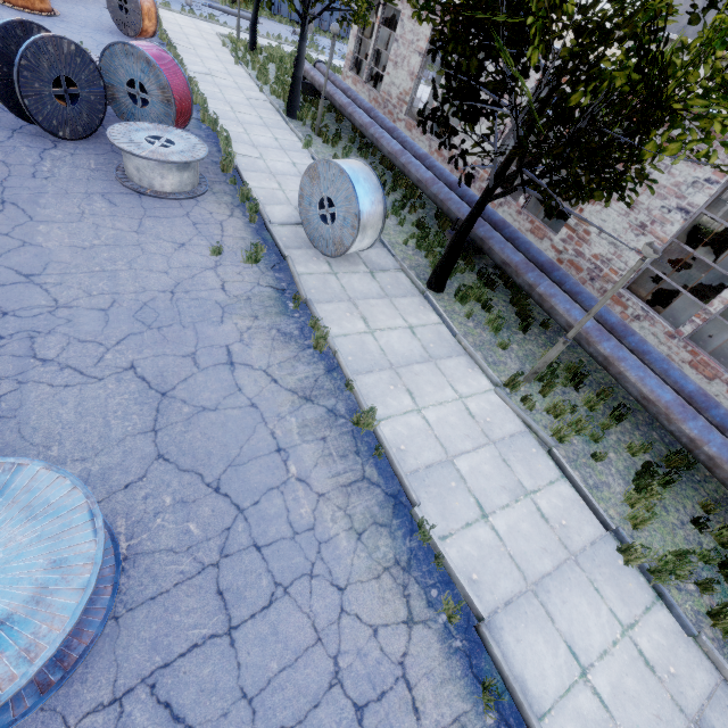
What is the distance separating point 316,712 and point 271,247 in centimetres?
810

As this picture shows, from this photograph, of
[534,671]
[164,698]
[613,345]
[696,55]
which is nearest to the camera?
[164,698]

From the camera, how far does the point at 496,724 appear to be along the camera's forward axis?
3.88 m

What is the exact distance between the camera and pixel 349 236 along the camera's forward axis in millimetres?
8086

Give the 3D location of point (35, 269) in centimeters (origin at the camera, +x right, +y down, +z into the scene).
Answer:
(-553, -160, 613)

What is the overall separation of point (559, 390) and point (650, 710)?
523 centimetres

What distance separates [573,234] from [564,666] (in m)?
10.8

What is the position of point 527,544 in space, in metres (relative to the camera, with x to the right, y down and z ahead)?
(2.41, 2.66, 5.38)

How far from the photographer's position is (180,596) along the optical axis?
382 centimetres

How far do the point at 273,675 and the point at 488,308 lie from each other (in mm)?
8352

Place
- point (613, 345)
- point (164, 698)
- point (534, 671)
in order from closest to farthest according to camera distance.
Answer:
1. point (164, 698)
2. point (534, 671)
3. point (613, 345)

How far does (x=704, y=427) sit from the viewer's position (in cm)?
650

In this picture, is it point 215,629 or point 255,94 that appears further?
point 255,94

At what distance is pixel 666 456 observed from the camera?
7555 mm

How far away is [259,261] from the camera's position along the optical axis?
7.94 metres

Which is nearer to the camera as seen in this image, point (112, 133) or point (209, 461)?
point (209, 461)

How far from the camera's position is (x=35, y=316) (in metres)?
5.53

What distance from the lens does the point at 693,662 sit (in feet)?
16.2

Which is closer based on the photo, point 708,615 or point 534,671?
point 534,671

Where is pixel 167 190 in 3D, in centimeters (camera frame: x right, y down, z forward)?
(-469, -414, 870)

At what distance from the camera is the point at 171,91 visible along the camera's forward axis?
9398mm

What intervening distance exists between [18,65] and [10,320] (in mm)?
6226

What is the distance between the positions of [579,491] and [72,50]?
1399cm
